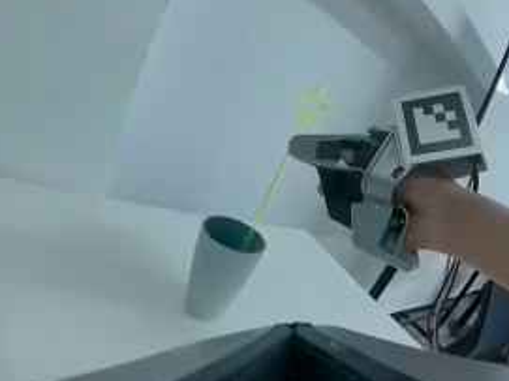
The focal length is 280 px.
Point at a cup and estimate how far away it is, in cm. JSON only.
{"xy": [230, 252], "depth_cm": 29.1}
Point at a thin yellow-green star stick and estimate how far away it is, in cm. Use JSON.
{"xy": [312, 104], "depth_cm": 81.3}
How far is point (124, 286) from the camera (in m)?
0.318
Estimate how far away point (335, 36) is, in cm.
74.7
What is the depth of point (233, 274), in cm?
30.6
